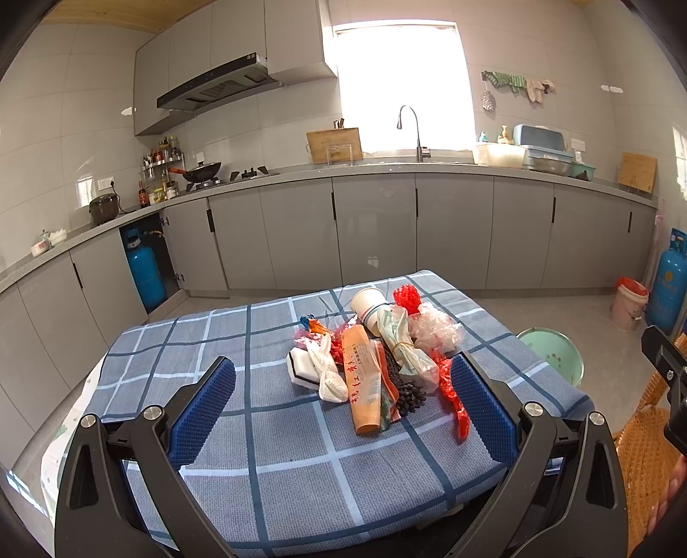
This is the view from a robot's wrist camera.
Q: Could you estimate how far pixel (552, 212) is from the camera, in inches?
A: Around 43.6in.
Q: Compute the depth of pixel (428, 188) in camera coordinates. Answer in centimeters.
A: Around 123.2cm.
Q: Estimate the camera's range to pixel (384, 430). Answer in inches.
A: Around 12.0in.
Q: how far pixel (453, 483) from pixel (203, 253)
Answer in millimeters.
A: Around 1849mm.
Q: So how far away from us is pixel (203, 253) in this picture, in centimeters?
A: Around 165.8cm.
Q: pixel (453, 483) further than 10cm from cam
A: Yes.
